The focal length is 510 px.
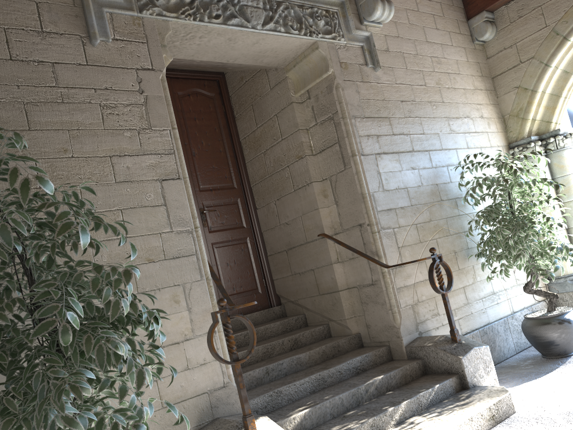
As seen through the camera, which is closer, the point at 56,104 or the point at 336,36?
the point at 56,104

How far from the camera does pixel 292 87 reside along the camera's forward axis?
3.88m

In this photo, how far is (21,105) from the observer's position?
2.33 m

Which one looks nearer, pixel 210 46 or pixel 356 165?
pixel 210 46

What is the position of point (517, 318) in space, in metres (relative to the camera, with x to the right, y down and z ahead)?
(1.89, 0.84, 4.16)

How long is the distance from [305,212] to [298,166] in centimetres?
35

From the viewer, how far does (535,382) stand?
320 centimetres

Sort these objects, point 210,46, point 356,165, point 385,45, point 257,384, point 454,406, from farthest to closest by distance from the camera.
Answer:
point 385,45 → point 356,165 → point 210,46 → point 257,384 → point 454,406

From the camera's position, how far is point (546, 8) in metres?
4.42

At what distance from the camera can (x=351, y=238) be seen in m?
3.64

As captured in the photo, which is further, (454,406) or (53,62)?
(454,406)

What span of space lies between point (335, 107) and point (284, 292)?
5.04ft

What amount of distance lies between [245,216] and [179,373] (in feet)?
6.66

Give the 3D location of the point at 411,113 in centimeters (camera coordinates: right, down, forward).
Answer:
(97, -78, 401)

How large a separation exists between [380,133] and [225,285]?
166 centimetres

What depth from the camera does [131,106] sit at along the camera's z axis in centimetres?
264

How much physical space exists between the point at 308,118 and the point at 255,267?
1286 millimetres

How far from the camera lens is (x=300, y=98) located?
3.90 meters

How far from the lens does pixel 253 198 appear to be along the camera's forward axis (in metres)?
4.38

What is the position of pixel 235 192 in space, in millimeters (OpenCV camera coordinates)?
(-426, -183, 4323)

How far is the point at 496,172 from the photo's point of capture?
14.9 ft

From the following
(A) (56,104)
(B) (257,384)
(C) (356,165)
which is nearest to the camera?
(A) (56,104)

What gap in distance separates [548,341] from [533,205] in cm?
97
